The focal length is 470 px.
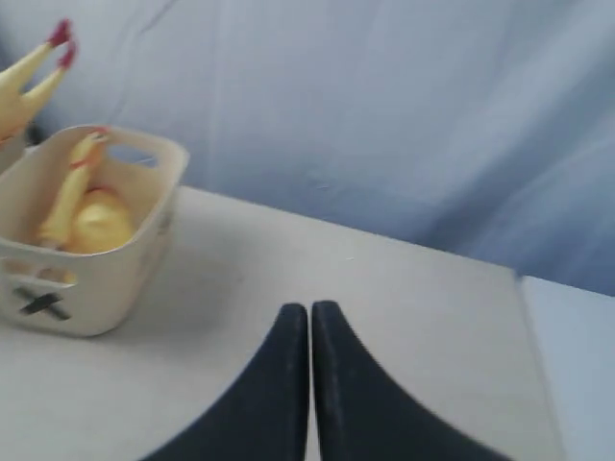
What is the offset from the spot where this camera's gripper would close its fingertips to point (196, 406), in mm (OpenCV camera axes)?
(-123, 186, 409)

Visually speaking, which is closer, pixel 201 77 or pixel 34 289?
pixel 34 289

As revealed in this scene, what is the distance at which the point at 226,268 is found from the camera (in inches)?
27.39

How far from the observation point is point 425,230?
0.921 meters

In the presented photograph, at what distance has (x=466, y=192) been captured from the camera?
33.68 inches

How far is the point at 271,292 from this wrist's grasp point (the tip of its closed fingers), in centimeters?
56.9

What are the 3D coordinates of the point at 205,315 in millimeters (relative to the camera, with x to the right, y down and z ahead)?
(-133, 140, 624)

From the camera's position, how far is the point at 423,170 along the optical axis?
0.847 metres

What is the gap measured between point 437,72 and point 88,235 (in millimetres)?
554

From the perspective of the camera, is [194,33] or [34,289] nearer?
[34,289]

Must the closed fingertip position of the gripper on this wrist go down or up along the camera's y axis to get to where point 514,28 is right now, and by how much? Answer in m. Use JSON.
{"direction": "up", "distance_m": 0.293}

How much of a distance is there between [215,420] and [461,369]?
0.650m

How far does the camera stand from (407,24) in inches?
28.01

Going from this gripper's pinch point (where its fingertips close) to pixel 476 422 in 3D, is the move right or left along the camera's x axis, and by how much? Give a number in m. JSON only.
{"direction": "right", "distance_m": 0.209}

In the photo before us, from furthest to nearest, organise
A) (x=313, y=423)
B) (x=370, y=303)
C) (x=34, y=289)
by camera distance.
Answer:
1. (x=370, y=303)
2. (x=34, y=289)
3. (x=313, y=423)

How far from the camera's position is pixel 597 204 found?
2.682ft

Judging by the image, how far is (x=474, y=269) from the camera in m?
0.824

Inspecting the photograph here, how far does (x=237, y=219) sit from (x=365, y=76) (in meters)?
0.314

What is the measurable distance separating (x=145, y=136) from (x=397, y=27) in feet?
1.326

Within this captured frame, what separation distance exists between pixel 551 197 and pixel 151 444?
28.50 inches

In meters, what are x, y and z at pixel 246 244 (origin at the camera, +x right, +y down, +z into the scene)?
(-0.094, 0.056, 0.744)

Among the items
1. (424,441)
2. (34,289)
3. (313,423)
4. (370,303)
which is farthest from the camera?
(370,303)

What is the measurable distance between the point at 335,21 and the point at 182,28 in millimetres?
260

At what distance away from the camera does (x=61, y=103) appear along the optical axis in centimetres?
93.1

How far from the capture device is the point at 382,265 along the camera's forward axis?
77.9 centimetres

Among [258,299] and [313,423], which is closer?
[313,423]

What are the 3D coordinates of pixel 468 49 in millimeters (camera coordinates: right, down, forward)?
(243, -239, 714)
